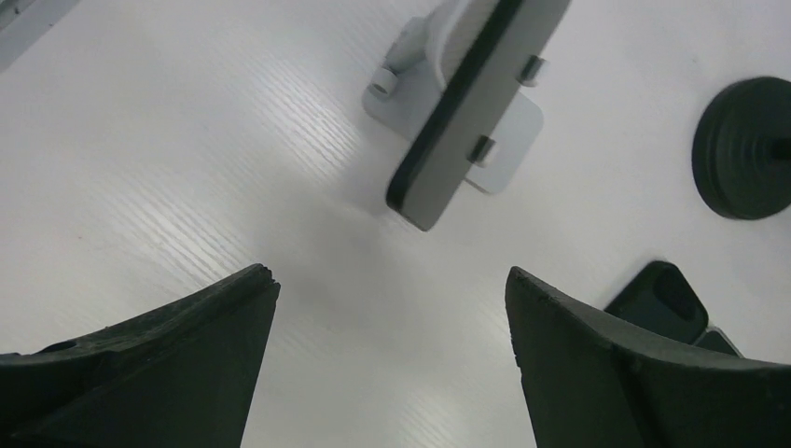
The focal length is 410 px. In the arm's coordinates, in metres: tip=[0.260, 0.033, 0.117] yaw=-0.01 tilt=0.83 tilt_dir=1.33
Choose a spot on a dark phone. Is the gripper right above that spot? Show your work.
Dark phone: pixel (658, 303)
Spot straight below the gripper: (353, 239)
Gap right in the picture: about 0.233 m
Gap up in the picture: about -0.055 m
Picture right, in the arm's axes = (cos(yaw), sin(yaw)) = (cos(-0.01), sin(-0.01)) = (1.000, -0.010)
Picture up, in the arm's axes = (-sin(yaw), cos(yaw)) = (0.010, 1.000)
Move = gap right * picture right + gap up * picture up = 0.233 * (1.000, -0.010) + (-0.055) * (0.010, 1.000) = (0.232, -0.057) m
New position = tip + move = (0.260, 0.033) + (0.232, -0.057) = (0.492, -0.024) m
Length of the move = sqrt(0.232^2 + (-0.057)^2) = 0.239 m
Lined up (within 0.02 m)? 0.239 >= 0.02, so no
